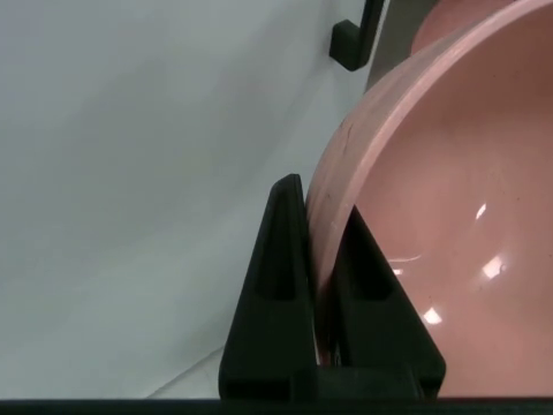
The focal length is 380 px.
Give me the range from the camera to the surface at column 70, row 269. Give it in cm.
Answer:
It's about 22.6 centimetres away.
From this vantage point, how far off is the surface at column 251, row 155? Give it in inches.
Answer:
The depth is 10.0 inches.
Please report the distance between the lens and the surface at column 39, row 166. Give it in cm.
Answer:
I'd say 16.6 centimetres.
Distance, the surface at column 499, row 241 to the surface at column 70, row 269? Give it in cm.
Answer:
My estimate is 23.1 centimetres.
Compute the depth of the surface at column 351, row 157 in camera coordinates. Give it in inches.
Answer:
The camera is 3.7 inches from the surface at column 351, row 157.
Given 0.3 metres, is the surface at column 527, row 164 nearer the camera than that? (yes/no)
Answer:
Yes.
